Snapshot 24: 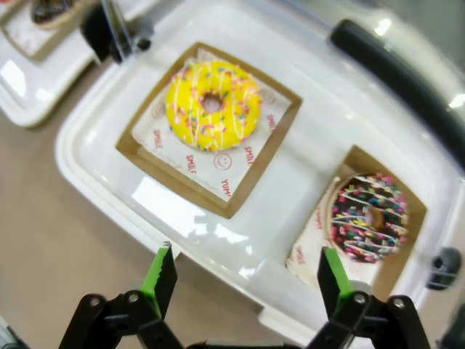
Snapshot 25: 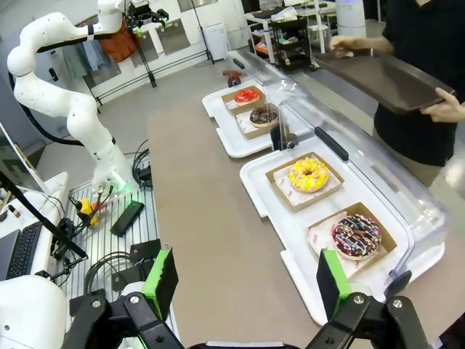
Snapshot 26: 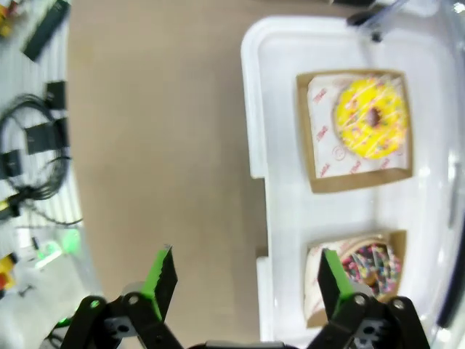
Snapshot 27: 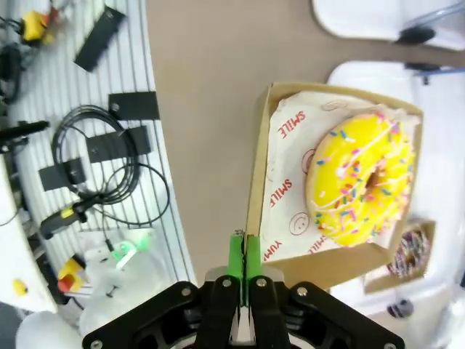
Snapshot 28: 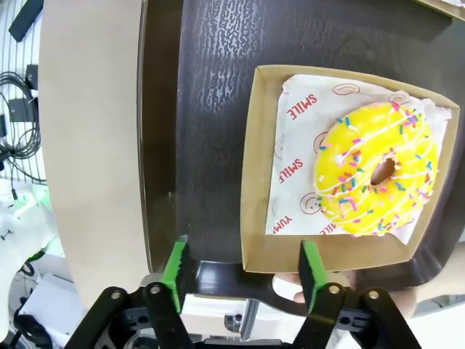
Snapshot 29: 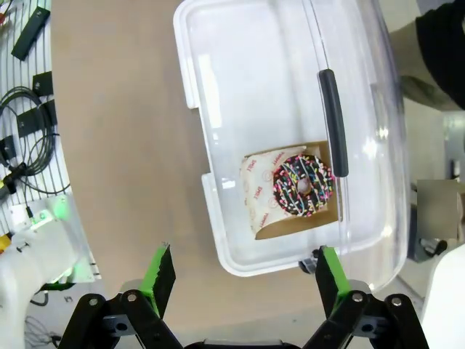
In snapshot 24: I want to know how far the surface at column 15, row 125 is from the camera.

I'd say 254 mm.

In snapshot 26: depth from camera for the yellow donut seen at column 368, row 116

The yellow donut seen at column 368, row 116 sits about 261 mm away.

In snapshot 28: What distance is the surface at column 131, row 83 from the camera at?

Roughly 349 mm from the viewpoint.

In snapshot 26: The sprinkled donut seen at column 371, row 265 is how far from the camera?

It's roughly 284 mm from the lens.

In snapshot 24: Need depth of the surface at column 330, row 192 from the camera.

242 mm, roughly.

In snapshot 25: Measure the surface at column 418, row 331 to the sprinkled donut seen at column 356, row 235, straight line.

Looks like 417 mm.

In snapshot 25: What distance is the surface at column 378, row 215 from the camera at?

The camera is 501 mm from the surface at column 378, row 215.

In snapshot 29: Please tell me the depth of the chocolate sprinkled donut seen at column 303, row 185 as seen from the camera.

I'd say 373 mm.

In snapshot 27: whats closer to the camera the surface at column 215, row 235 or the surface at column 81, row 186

Going with the surface at column 215, row 235.

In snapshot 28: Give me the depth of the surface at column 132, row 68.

Approximately 340 mm.

